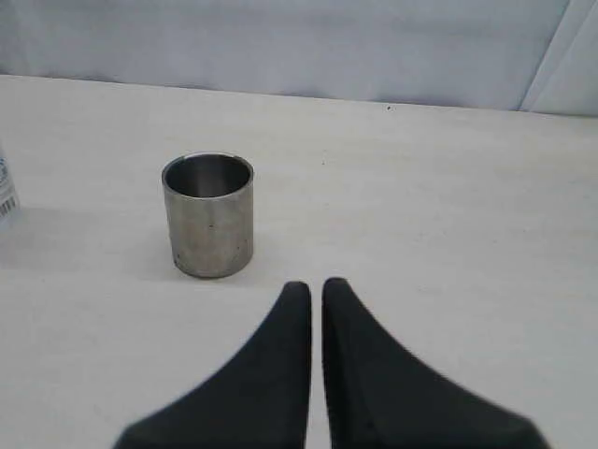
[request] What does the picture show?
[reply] A shiny metal cup stands upright on a pale tabletop, with dark gripper fingers in the foreground.
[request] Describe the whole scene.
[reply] A pale, mostly bare surface holds an upright, open-topped metal cup left of center. Part of another light-colored object shows at the left edge, and a plain greyish backdrop rises behind the surface. Two dark, pointed gripper fingers reach in from the bottom.
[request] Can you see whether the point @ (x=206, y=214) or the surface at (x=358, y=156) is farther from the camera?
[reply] It's the surface at (x=358, y=156).
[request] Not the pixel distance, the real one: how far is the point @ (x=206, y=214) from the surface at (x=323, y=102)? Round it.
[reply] Just about 40 cm.
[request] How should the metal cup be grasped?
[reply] By its sides, keeping it upright
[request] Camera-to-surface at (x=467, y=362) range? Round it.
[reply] Estimated at 33 cm.
